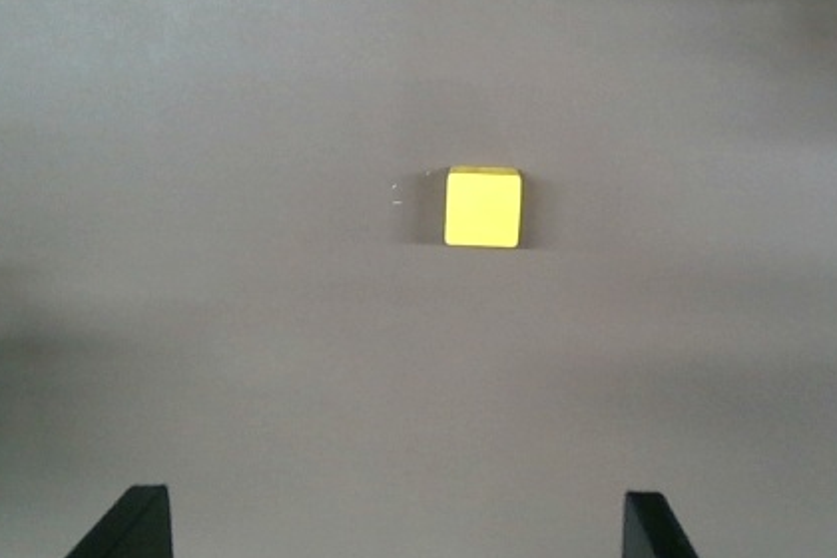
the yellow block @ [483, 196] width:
5 cm
